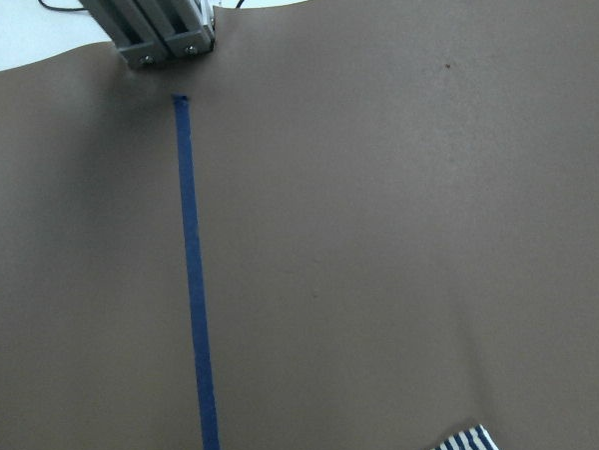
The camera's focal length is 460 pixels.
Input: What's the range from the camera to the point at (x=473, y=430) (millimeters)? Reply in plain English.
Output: In camera coordinates, the point at (x=473, y=430) has a depth of 248 mm.
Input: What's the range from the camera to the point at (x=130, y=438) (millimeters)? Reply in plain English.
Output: In camera coordinates, the point at (x=130, y=438) has a depth of 274 mm.
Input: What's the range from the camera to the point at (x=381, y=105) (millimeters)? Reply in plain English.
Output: In camera coordinates, the point at (x=381, y=105) has a depth of 310 mm.
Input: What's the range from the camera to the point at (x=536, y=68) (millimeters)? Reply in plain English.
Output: In camera coordinates, the point at (x=536, y=68) has a depth of 301 mm.
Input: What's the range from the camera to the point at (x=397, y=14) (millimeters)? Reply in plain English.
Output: In camera coordinates, the point at (x=397, y=14) has a depth of 326 mm.
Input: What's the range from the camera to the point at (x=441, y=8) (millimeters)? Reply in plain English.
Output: In camera coordinates, the point at (x=441, y=8) has a depth of 322 mm.
